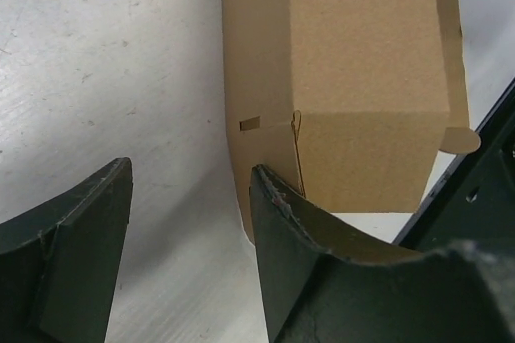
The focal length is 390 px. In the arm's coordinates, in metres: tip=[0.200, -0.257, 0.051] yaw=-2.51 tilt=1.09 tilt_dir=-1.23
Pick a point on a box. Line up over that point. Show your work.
Box: pixel (337, 101)
Where the gripper would land: (154, 171)
Offset right in the picture ≈ 0.019 m
Offset up in the picture ≈ 0.019 m
Picture right, in the arm's axes = (cos(yaw), sin(yaw)) = (cos(-2.51), sin(-2.51)) = (-0.807, -0.590)
Picture up, in the arm's axes = (-sin(yaw), cos(yaw)) = (0.590, -0.807)
Move = offset right × picture right + offset up × picture up = 0.019 × (-0.807, -0.590) + 0.019 × (0.590, -0.807) = (-0.004, -0.027) m
Target = tip + move = (0.200, -0.257) + (-0.004, -0.027) = (0.196, -0.284) m
Length of the move = √((-0.004)² + (-0.027)²) = 0.027 m
Already lined up (within 0.02 m)? 0.027 ≥ 0.02, so no
